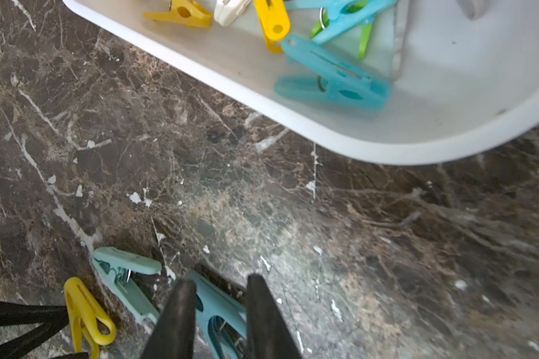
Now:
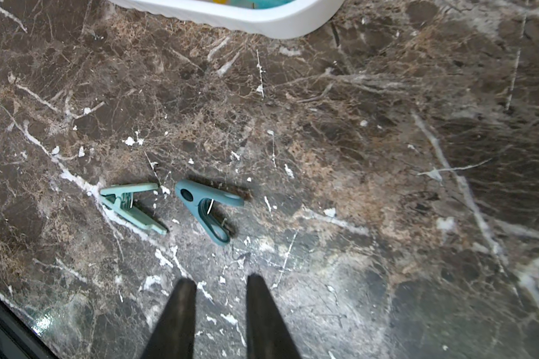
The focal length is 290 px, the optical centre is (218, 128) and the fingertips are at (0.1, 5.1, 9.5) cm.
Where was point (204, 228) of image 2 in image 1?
[211, 345]
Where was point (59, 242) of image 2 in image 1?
[45, 285]
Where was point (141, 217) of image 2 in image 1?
[137, 298]
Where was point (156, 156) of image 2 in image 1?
[164, 227]
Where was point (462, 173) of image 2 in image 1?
out of view
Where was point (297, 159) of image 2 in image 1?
[351, 299]
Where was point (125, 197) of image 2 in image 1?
[121, 271]
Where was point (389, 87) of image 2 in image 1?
[512, 246]
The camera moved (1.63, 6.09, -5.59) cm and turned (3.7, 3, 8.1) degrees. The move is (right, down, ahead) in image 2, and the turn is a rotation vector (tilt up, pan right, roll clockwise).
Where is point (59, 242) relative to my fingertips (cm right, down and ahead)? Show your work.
Match in image 1: (45, 285)
Lens distortion: small
Corrected for the turn = (45, 285) rotated by (-3.7, -3, -8.1) degrees = (43, 342)
Parallax in y = 342 - 242 = 100 px
Pixels from centre = 342 - 128 = 214 px
Depth = (focal length · move down - pixels from centre · move ahead) / parallax = (290 · 6.09 - 214 · (-5.59)) / 100 = (1766.1 - (-1196.26)) / 100 = 2962.36 / 100 = 29.6 cm
Right of the camera ≈ -16.3 cm
Down from the camera ≈ 10.9 cm
Offset = (right, down, depth) - fingertips = (-16.3, 10.9, 29.6) - (0.1, 5.1, 9.5) = (-16.4, 5.8, 20.1) cm
Between the fingers? no
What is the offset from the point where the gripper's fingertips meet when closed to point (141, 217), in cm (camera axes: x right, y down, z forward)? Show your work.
Match in image 1: (137, 298)
Lens distortion: small
Corrected for the turn = (137, 298) rotated by (-3.7, -3, -8.1) degrees = (144, 338)
Parallax in y = 338 - 217 = 121 px
Pixels from centre = 338 - 128 = 210 px
Depth = (focal length · move down - pixels from centre · move ahead) / parallax = (290 · 6.09 - 210 · (-5.59)) / 121 = (1766.1 - (-1173.9)) / 121 = 2940 / 121 = 24.3 cm
Right of the camera ≈ -6.5 cm
Down from the camera ≈ 7.0 cm
Offset = (right, down, depth) - fingertips = (-6.5, 7.0, 24.3) - (0.1, 5.1, 9.5) = (-6.6, 1.9, 14.8) cm
Between the fingers? no
